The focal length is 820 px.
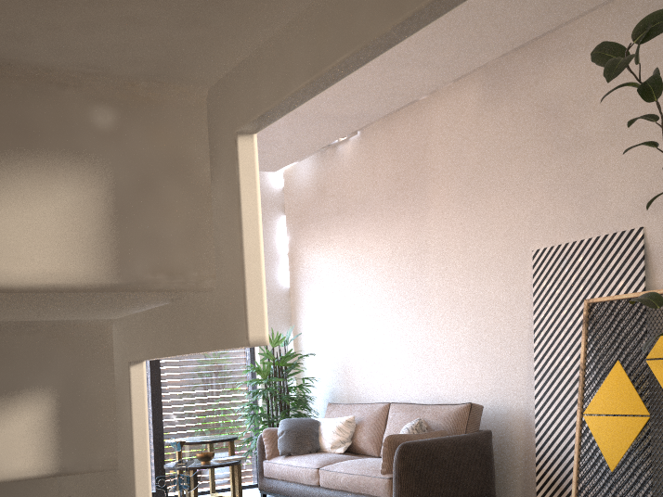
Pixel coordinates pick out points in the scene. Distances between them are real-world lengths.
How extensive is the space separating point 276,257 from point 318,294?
0.81 m

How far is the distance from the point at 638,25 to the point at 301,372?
574cm

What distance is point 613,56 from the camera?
14.4 ft

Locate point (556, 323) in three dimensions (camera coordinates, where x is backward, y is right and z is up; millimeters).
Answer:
(-5882, 1593, -533)

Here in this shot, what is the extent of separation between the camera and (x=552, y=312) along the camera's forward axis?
5.93 metres

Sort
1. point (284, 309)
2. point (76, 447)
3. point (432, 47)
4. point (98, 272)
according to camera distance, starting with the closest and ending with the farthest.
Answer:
point (98, 272) < point (76, 447) < point (432, 47) < point (284, 309)

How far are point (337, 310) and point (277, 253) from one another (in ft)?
4.03

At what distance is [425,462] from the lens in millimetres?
5787

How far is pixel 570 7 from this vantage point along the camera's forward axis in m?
5.39

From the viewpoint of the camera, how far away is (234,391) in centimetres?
893

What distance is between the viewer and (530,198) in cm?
622

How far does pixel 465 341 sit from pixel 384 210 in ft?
5.32

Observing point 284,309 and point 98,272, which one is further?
point 284,309

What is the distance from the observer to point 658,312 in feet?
17.3

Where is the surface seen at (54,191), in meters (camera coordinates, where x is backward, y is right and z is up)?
(-0.62, -0.21, 0.04)

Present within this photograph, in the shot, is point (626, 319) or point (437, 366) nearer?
point (626, 319)

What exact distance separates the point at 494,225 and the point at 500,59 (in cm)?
128

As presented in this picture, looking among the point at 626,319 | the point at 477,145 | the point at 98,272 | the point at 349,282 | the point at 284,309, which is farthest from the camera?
the point at 284,309

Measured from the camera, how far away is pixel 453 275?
22.7 feet

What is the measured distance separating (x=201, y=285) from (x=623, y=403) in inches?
197

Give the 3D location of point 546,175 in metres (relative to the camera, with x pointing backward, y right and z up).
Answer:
(-6.10, 1.56, 0.52)

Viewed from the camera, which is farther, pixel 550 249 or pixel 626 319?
pixel 550 249

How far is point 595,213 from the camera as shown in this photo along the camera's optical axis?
18.7 feet
